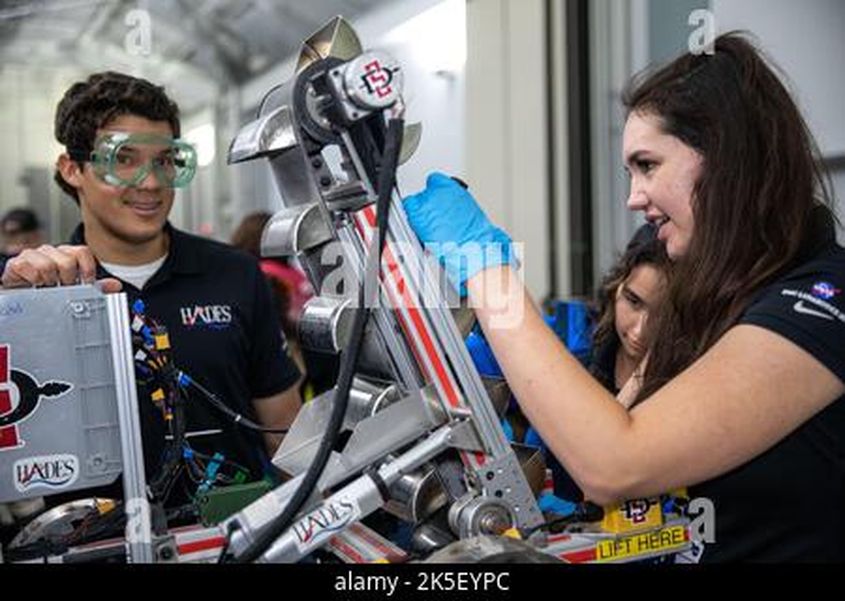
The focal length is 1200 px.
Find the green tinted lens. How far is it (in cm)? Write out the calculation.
Position in the image: (143, 160)
Edge pixels: (92, 156), (196, 164)
Apparent size = sqrt((196 - 92)**2 + (164 - 156)**2) = 104 px
Actual size ~ 17.4 cm
Distance = focal length * actual size / apparent size = 1200 * 17.4 / 104 = 200.8 cm
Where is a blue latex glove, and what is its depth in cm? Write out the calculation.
Position in the image: (457, 230)
Edge pixels: (423, 190), (489, 265)
Apparent size = sqrt((489 - 423)**2 + (265 - 190)**2) = 100 px
Actual size ~ 12.7 cm
Distance = focal length * actual size / apparent size = 1200 * 12.7 / 100 = 152.4 cm
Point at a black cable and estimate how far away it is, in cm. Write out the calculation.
Position in the image: (350, 355)
Edge pixels: (256, 558), (402, 123)
Apparent size = sqrt((402 - 256)**2 + (558 - 123)**2) = 459 px
Actual size ~ 55.0 cm
Distance = focal length * actual size / apparent size = 1200 * 55.0 / 459 = 143.8 cm
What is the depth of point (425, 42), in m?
2.726
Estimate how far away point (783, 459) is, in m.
1.548
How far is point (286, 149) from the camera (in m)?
1.524
